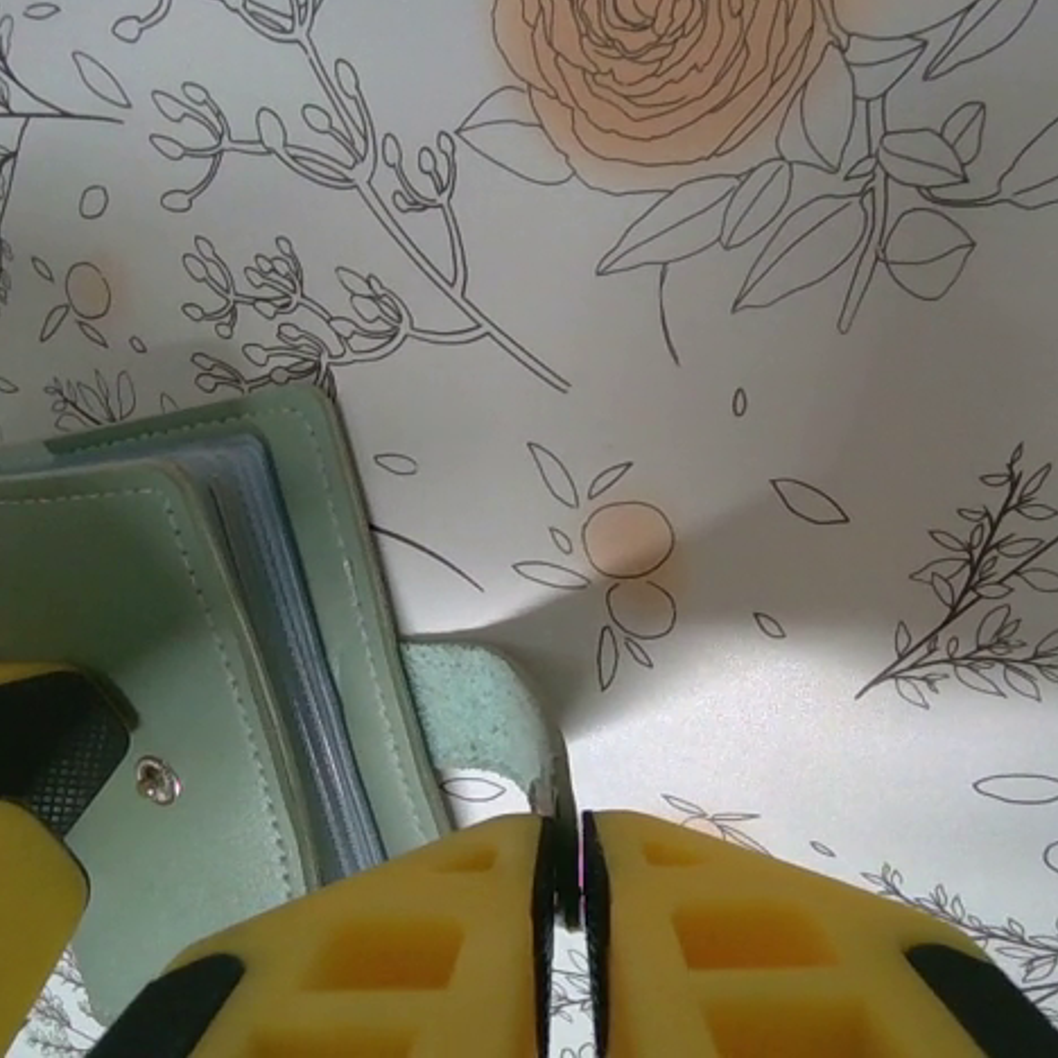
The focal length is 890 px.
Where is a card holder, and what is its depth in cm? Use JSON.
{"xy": [77, 550], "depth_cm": 12.6}
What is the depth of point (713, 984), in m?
0.059
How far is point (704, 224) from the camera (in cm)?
10.3
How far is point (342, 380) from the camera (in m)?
0.127
